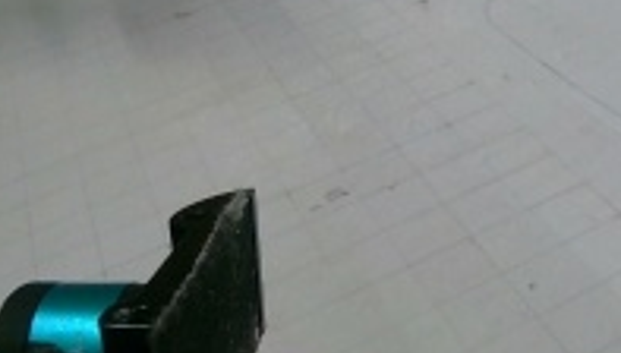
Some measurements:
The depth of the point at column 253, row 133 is 30 centimeters.
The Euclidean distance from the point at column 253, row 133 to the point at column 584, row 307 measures 16 centimeters.
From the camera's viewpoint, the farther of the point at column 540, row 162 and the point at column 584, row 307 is the point at column 540, row 162.
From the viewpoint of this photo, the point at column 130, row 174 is 30 centimeters away.
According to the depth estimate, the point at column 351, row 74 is 32 centimeters from the camera.
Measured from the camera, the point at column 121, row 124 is 33 centimeters away.
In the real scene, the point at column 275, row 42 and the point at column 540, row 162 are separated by 16 centimeters, point to point.
